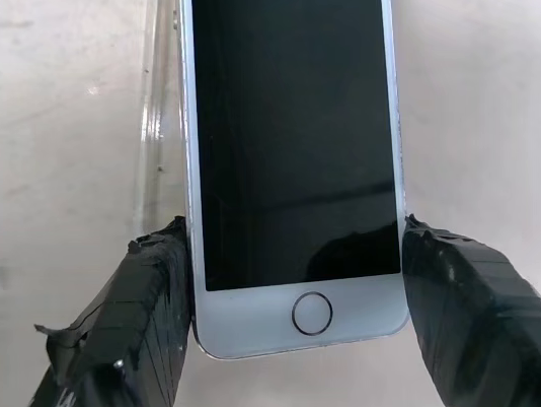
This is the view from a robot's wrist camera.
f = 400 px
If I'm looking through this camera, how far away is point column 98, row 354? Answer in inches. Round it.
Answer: 2 inches
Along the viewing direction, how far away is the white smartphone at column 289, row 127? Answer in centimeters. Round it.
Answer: 10 centimeters
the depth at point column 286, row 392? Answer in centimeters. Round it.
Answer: 11 centimeters
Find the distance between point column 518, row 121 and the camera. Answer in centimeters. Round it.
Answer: 13 centimeters
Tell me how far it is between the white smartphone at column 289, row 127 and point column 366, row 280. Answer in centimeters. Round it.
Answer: 4 centimeters
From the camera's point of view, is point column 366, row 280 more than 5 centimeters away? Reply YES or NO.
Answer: YES
